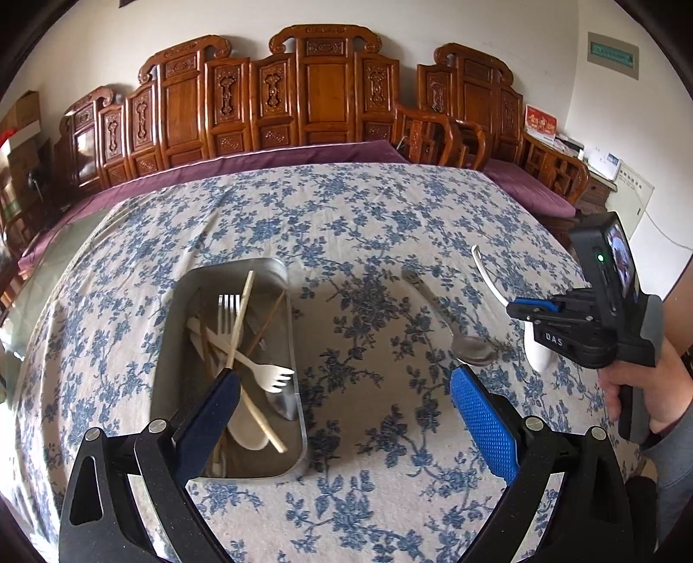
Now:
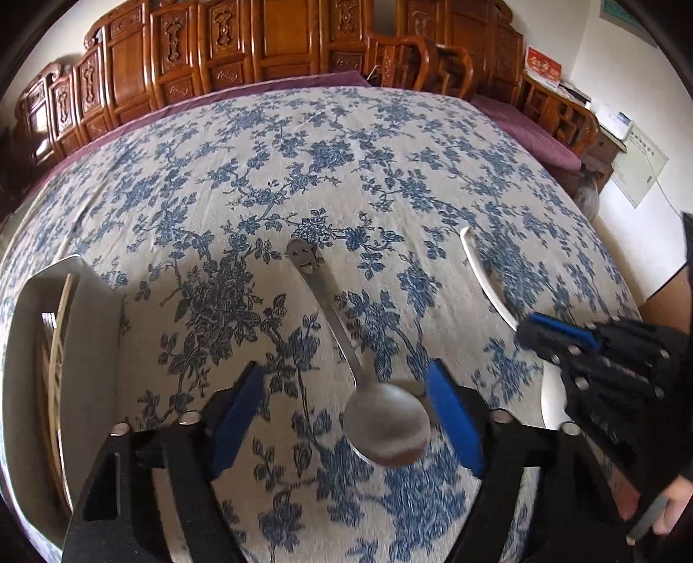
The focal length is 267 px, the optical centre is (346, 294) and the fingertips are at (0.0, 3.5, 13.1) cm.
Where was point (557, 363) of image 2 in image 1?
[529, 319]
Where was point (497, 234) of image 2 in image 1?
[509, 269]
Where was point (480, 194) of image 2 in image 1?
[497, 246]
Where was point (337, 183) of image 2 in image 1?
[417, 240]
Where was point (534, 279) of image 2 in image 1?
[532, 292]
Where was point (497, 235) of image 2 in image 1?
[509, 269]
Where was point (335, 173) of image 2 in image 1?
[413, 233]
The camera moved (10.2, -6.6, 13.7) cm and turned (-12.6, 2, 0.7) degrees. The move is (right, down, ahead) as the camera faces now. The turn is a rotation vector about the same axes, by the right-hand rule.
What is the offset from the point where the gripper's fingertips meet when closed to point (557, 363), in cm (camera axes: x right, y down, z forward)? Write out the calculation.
In image 1: (529, 319)
Lens distortion: too large to triangulate
Depth ≈ 11.5 cm
Right of the camera ≈ 12.3 cm
Down from the camera ≈ 4.0 cm
From the fingertips = (right, down, depth) - fingertips = (12.3, 4.0, 11.5) - (0.0, 3.5, 13.1) = (12.3, 0.5, -1.6) cm
Between the fingers? no
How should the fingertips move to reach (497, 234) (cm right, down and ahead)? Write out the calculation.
In image 1: (509, 269)
Lens distortion: large, but it has little effect on this depth
Corrected for the turn = (509, 269) rotated by (12.6, -2, -0.7) degrees = (503, 207)
Shift in y = 207 - 234 = -27 px
Pixels from centre = 207 - 294 = -87 px
Depth = (focal length · move down - pixels from centre · move ahead) / shift = (267 · (-6.6) - (-87) · 13.7) / (-27) = (-1762.2 - (-1191.9)) / (-27) = -570.3 / (-27) = 21.1 cm
Right of the camera ≈ 13.8 cm
Down from the camera ≈ -5.5 cm
From the fingertips = (right, down, depth) - fingertips = (13.8, -5.5, 21.1) - (0.0, 3.5, 13.1) = (13.8, -9.0, 8.0) cm
Between the fingers? no
